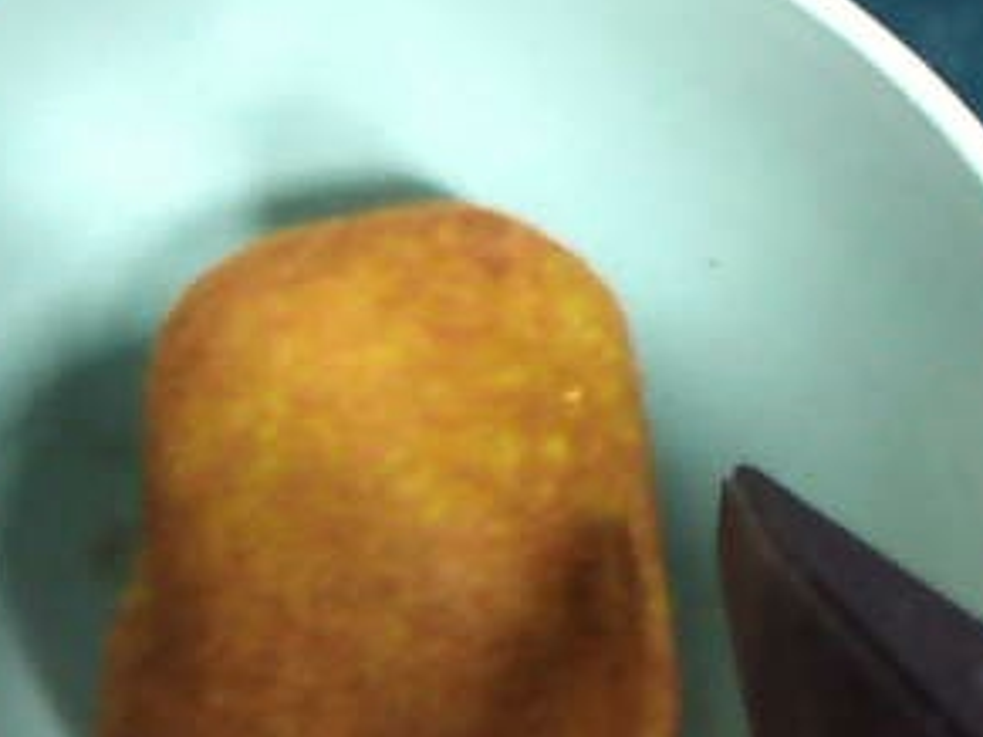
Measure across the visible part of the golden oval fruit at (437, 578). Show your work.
Actual span ≈ 5.0 cm
Opposite edges: (130, 578), (667, 578)
Span in the image = 667 - 130 = 537 px
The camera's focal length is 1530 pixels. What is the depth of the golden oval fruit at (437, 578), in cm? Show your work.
Depth = focal length * actual span / span in the image = 1530 * 5.0 / 537 = 14.2 cm
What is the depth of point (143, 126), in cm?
16.3
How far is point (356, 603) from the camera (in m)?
0.131
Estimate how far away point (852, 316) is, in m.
0.154
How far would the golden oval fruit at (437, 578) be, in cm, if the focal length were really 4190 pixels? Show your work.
Depth = focal length * actual span / span in the image = 4190 * 5.0 / 537 = 39.0 cm
